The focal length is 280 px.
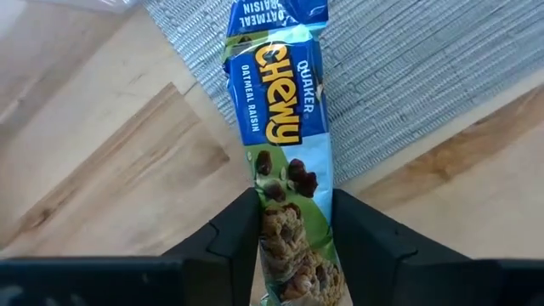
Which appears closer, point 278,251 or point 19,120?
point 278,251

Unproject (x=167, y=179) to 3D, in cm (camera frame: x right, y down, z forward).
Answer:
(-5.1, 1.2, 13.1)

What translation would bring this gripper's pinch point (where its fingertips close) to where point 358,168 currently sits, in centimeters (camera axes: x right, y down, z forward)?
(2.6, -1.3, 0.9)

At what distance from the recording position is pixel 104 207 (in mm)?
139

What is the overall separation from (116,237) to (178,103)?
8.0 cm

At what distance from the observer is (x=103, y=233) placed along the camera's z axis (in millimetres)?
143

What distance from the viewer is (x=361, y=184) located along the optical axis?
12.0 cm

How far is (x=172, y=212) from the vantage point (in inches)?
5.31

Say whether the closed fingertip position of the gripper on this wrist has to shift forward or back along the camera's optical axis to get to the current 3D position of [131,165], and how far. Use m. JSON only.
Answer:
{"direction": "forward", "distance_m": 0.022}

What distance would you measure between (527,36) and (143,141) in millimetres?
161

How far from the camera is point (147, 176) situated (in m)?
0.132

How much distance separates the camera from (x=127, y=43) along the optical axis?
0.388ft

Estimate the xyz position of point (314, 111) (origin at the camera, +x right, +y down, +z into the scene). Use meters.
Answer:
(0.013, -0.014, 0.090)

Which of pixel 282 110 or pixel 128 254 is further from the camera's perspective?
pixel 128 254

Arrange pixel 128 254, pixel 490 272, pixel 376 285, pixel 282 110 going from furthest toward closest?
pixel 128 254, pixel 282 110, pixel 376 285, pixel 490 272

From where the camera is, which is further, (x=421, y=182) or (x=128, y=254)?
(x=128, y=254)

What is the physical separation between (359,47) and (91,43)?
0.115 metres

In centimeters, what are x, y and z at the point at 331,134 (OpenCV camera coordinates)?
(2.5, -0.9, 11.7)

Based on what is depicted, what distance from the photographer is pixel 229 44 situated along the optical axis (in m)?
0.090

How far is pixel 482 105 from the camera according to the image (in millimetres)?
107

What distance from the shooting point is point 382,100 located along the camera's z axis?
0.111m

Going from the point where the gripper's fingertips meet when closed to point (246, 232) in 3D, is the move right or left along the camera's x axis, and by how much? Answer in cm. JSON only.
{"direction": "left", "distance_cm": 1.8}

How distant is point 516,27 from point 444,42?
0.080 feet

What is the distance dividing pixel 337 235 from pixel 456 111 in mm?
69

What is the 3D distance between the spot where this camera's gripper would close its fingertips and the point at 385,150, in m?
0.043

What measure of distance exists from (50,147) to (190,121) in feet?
0.246

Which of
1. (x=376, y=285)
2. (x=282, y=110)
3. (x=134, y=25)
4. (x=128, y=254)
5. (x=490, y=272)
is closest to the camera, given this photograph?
(x=490, y=272)
